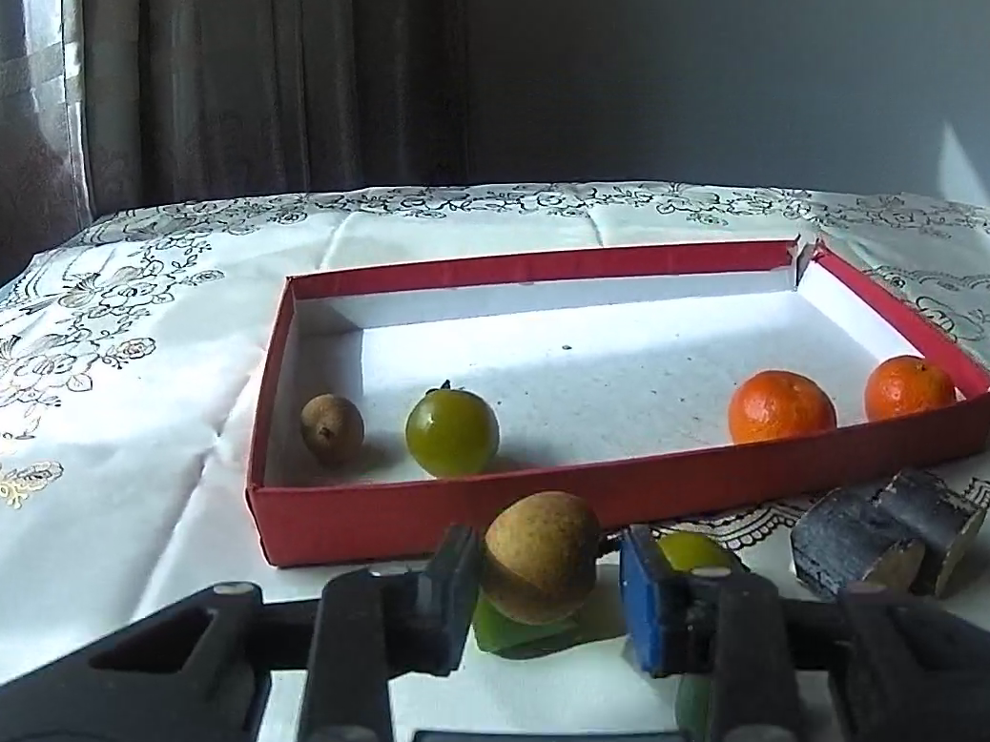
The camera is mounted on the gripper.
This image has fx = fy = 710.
Checking the green round fruit at column 453, row 428 against the red tray, the farther from the camera turns out to be the red tray.
Edge to edge, the small tan fruit at column 331, row 420 spans 24 millimeters.
Along the camera's viewing axis, the small tan fruit at column 331, row 420 is 262 millimeters out.
